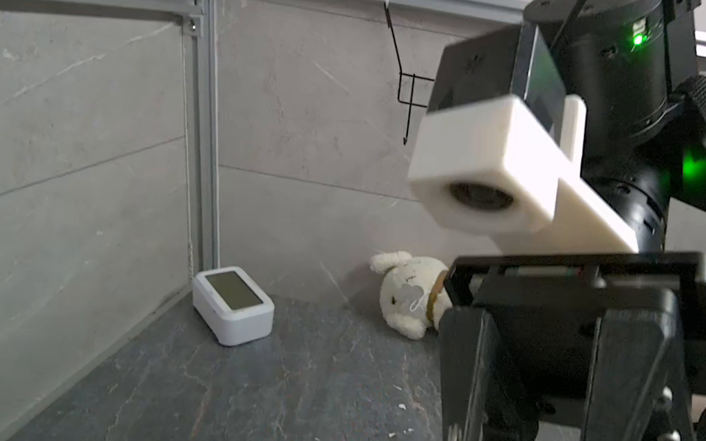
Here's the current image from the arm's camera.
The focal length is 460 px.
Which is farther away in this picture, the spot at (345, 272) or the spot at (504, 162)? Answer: the spot at (345, 272)
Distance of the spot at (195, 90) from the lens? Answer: about 30.7 inches
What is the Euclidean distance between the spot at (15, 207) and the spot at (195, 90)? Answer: about 11.8 inches
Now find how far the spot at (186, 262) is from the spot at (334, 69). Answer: about 15.4 inches
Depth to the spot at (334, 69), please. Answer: about 28.9 inches
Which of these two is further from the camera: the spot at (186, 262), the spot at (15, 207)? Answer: the spot at (186, 262)
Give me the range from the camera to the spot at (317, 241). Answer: about 32.9 inches
